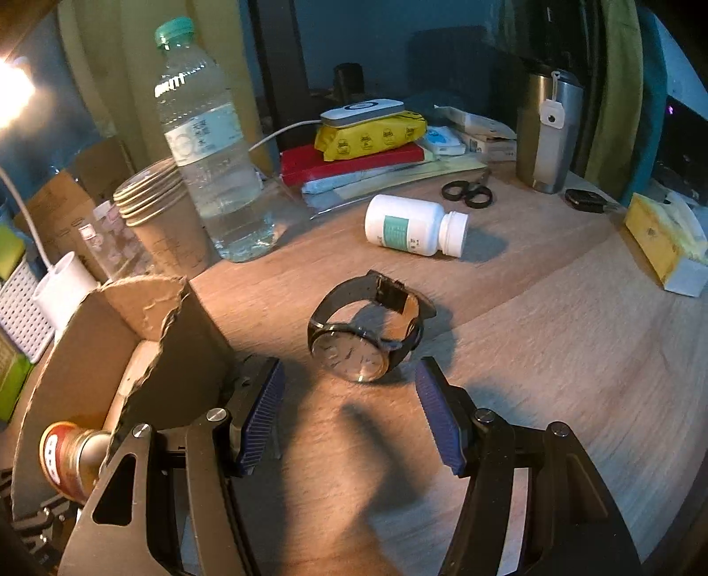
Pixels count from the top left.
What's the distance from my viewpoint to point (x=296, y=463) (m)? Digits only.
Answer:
0.119
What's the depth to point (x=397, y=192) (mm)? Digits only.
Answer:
297
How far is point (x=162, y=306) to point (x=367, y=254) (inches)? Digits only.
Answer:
6.4
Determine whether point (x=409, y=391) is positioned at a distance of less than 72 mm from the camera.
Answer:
No.
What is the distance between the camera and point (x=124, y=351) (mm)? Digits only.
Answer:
169
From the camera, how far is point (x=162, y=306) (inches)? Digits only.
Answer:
5.8
